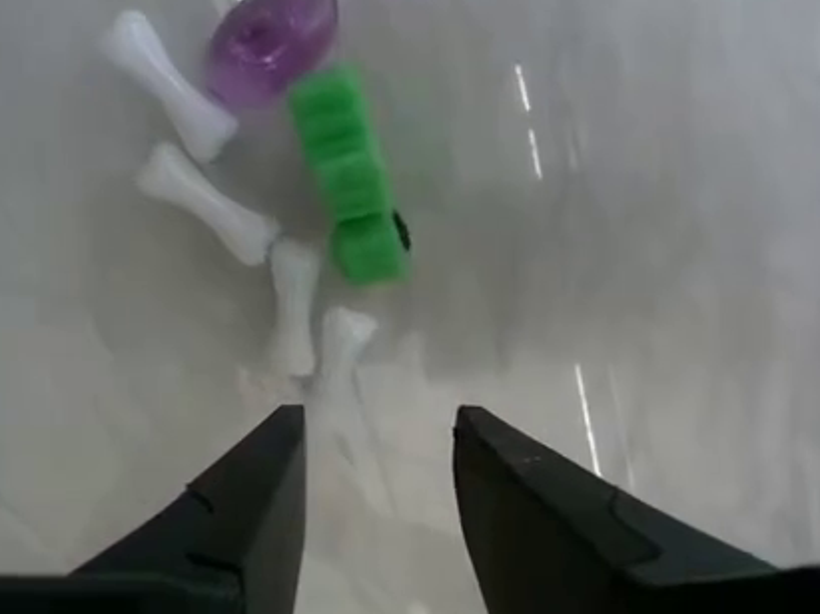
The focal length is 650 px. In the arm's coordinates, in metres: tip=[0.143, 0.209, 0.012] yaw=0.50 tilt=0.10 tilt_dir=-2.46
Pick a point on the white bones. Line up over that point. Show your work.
White bones: at (206, 198)
Spot straight below the gripper: (397, 399)
Offset right in the picture ≈ -0.033 m
Offset up in the picture ≈ 0.039 m
Picture right, in the arm's axes = (cos(yaw), sin(yaw)) = (cos(0.50), sin(0.50)) = (0.878, 0.479)
Picture up, in the arm's axes = (-sin(yaw), cos(yaw)) = (-0.479, 0.878)
Move = offset right * picture right + offset up * picture up = -0.033 * (0.878, 0.479) + 0.039 * (-0.479, 0.878) = (-0.048, 0.018) m
Goal = tip + move = (0.143, 0.209) + (-0.048, 0.018) = (0.095, 0.227) m
Distance to move = sqrt((-0.048)^2 + 0.018^2) = 0.051 m
Lined up to begin with (within 0.02 m)? 0.051 >= 0.02, so no
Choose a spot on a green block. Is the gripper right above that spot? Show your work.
Green block: at (354, 172)
Spot straight below the gripper: (397, 399)
Offset right in the picture ≈ -0.009 m
Offset up in the picture ≈ 0.045 m
Picture right, in the arm's axes = (cos(yaw), sin(yaw)) = (cos(0.50), sin(0.50)) = (0.878, 0.479)
Picture up, in the arm's axes = (-sin(yaw), cos(yaw)) = (-0.479, 0.878)
Move = offset right * picture right + offset up * picture up = -0.009 * (0.878, 0.479) + 0.045 * (-0.479, 0.878) = (-0.029, 0.035) m
Goal = tip + move = (0.143, 0.209) + (-0.029, 0.035) = (0.114, 0.244) m
Distance to move = sqrt((-0.029)^2 + 0.035^2) = 0.045 m
Lined up (within 0.02 m)? 0.045 >= 0.02, so no
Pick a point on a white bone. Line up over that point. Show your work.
White bone: at (294, 306)
Spot straight below the gripper: (397, 399)
Offset right in the picture ≈ -0.019 m
Offset up in the picture ≈ 0.019 m
Picture right, in the arm's axes = (cos(yaw), sin(yaw)) = (cos(0.50), sin(0.50)) = (0.878, 0.479)
Picture up, in the arm's axes = (-sin(yaw), cos(yaw)) = (-0.479, 0.878)
Move = offset right * picture right + offset up * picture up = -0.019 * (0.878, 0.479) + 0.019 * (-0.479, 0.878) = (-0.026, 0.008) m
Goal = tip + move = (0.143, 0.209) + (-0.026, 0.008) = (0.117, 0.217) m
Distance to move = sqrt((-0.026)^2 + 0.008^2) = 0.027 m
Lined up to begin with (within 0.02 m)? 0.027 >= 0.02, so no
